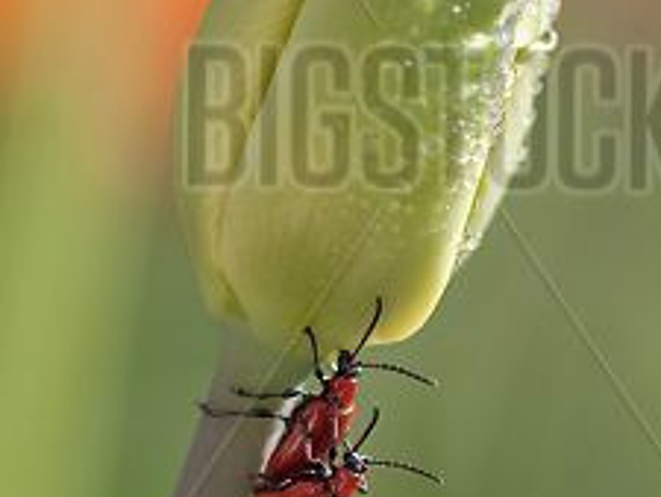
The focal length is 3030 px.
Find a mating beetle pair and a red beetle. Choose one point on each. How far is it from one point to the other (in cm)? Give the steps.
Mating beetle pair: pixel (321, 442), depth: about 16.8 cm
Red beetle: pixel (318, 407), depth: about 16.9 cm
Difference across the image: about 0.2 cm
Depth difference = 16.9 - 16.8 = 0.1 cm
Total distance = sqrt(difference across the image^2 + depth difference^2) = sqrt(0.2^2 + 0.1^2) = 0.2 cm
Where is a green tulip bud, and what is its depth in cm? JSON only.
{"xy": [395, 4], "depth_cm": 13.3}
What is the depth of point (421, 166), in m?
0.14
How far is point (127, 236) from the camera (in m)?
0.19
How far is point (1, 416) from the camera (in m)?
0.17
